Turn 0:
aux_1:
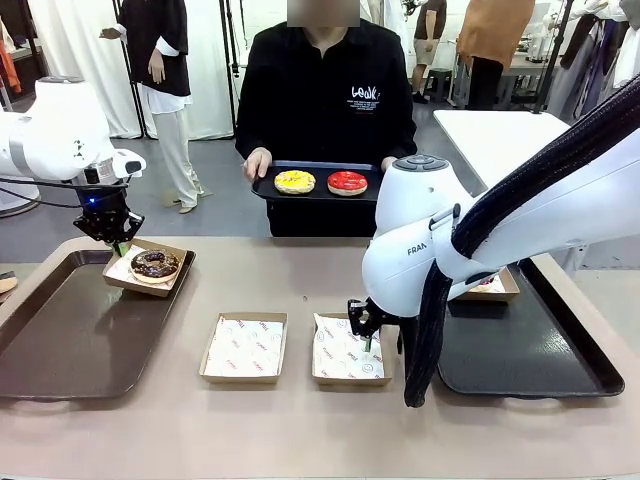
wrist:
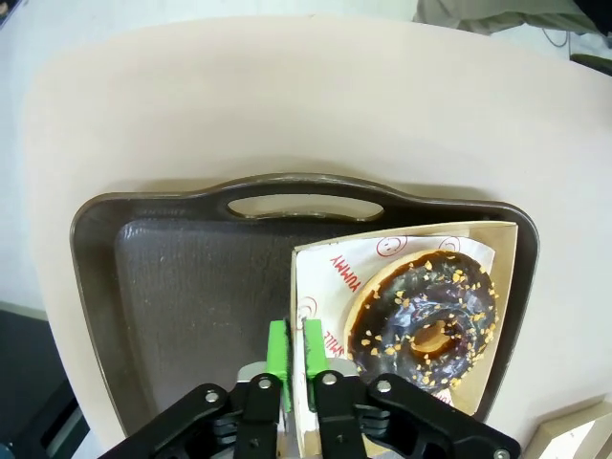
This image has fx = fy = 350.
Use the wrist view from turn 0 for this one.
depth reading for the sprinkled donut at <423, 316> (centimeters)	15.5
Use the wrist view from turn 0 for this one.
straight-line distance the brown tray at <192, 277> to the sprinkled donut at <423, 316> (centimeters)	14.0
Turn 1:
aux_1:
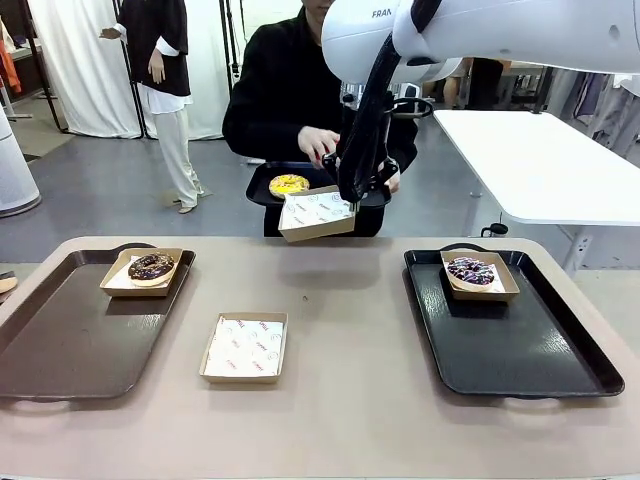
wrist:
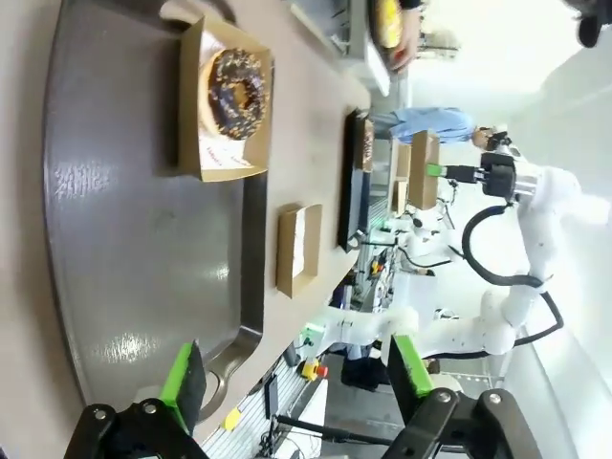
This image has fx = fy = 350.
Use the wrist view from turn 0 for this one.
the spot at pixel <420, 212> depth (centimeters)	18.1
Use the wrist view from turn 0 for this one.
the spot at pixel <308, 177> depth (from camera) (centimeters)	15.9
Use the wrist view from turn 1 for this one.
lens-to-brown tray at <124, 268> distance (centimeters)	25.0
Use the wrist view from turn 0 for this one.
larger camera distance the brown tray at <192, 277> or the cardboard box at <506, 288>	brown tray
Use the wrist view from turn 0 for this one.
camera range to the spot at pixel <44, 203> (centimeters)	20.4
